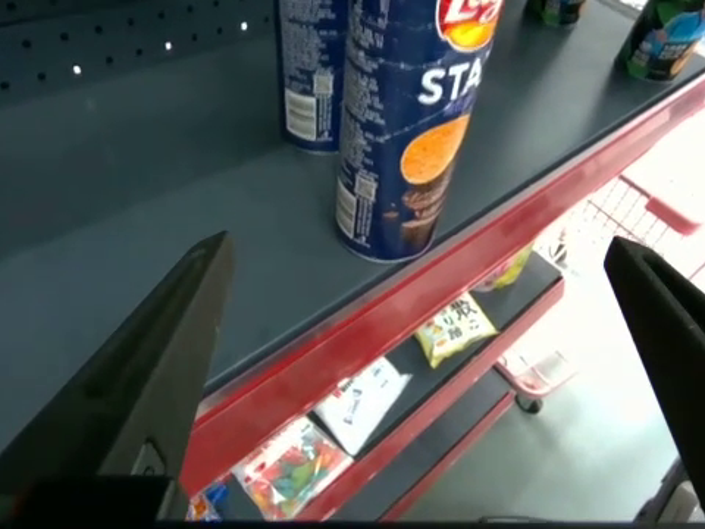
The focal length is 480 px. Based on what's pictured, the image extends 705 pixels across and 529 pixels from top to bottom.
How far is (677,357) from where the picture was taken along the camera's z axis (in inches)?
3.67

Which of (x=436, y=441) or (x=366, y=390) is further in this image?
(x=436, y=441)

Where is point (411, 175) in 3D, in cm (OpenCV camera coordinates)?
(3.3, -4.8, 26.1)

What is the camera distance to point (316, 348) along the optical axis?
0.866 feet

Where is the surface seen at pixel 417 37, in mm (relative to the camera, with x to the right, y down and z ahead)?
(29, -98, 207)

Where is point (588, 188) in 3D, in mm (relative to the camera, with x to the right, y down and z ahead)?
(211, -68, 414)

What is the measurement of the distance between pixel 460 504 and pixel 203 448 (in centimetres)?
102.4

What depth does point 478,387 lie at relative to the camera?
1139 millimetres

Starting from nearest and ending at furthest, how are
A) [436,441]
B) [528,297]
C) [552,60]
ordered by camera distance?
[552,60], [528,297], [436,441]

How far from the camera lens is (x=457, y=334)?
0.737m

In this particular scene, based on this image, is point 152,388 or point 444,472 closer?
point 152,388

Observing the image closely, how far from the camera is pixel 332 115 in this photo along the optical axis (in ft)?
1.136

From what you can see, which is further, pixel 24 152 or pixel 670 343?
pixel 24 152

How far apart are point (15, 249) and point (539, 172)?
0.356m

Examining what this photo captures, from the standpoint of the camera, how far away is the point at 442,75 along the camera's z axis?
22.0 centimetres

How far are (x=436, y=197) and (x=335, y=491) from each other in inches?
18.57

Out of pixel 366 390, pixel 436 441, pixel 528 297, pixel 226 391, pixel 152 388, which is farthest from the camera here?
pixel 436 441

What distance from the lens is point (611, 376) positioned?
4.385ft

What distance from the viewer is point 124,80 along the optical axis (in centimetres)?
41.1

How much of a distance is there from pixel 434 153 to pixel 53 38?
0.310 m

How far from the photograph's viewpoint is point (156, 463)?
8.3cm

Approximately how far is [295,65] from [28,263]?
0.202m

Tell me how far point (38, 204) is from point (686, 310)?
0.349 metres
